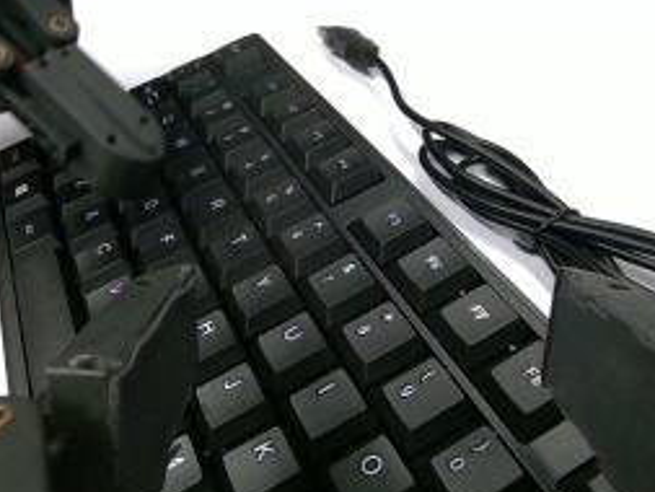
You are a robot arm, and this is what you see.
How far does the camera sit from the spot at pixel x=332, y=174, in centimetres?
Approx. 17.5 cm.

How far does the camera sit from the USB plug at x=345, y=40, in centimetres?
Approx. 24.9 cm.

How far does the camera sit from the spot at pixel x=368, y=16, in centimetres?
Approx. 28.1 cm.

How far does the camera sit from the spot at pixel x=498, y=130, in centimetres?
Approx. 21.1 cm.

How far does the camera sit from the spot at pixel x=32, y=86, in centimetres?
Approx. 15.0 cm.

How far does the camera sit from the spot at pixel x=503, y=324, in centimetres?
Approx. 13.0 cm.

